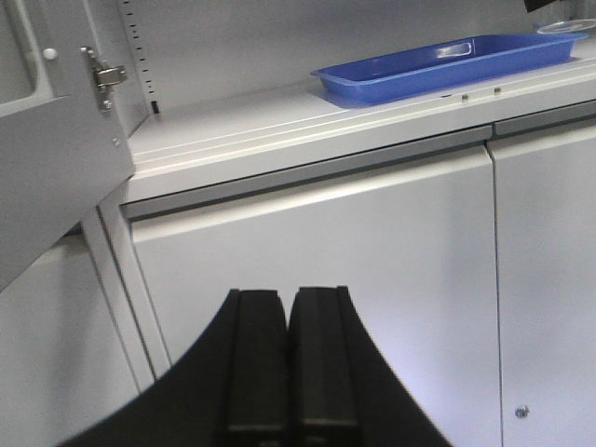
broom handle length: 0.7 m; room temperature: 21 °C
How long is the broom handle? 0.7 m
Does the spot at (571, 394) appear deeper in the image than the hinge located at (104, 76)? yes
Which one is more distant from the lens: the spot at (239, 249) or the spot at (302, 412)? the spot at (239, 249)
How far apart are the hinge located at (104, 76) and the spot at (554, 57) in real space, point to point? ~56.0 centimeters
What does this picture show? A blue tray sits on a pale counter above plain light grey panels, with a grey metal frame on the left and dark gripper fingers at the bottom.
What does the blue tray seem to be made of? Plastic
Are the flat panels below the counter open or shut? Shut
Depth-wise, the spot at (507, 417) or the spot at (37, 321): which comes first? the spot at (37, 321)
